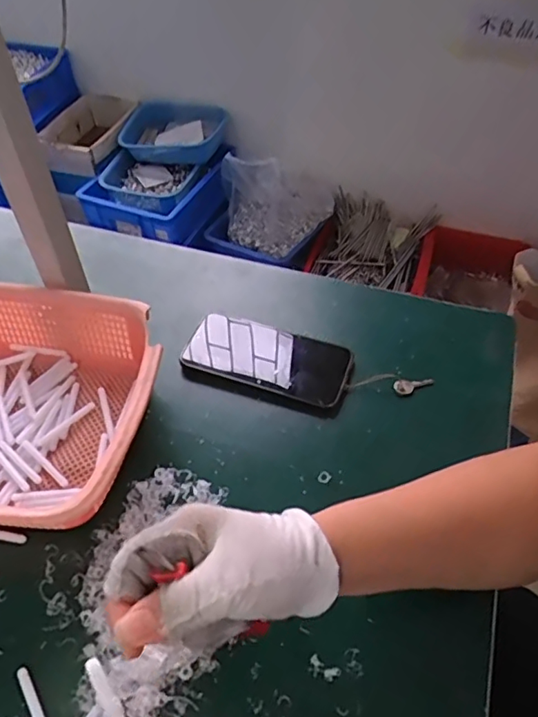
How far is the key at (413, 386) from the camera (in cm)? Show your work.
Edges: (392, 385), (433, 384)
Real size across the line of sight ≈ 3.9 cm
Apparent size = √((433 - 392)² + (385 - 384)²) = 41 px
Focal length ≈ 540 px
Depth = focal length · real size / apparent size = 540 · 3.9 / 41 = 51.4 cm
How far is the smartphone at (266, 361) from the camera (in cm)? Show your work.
Edges: (191, 336), (348, 383)
Real size across the line of sight ≈ 16.4 cm
Apparent size = √((348 - 191)² + (383 - 336)²) = 164 px
Depth = focal length · real size / apparent size = 540 · 16.4 / 164 = 54.0 cm
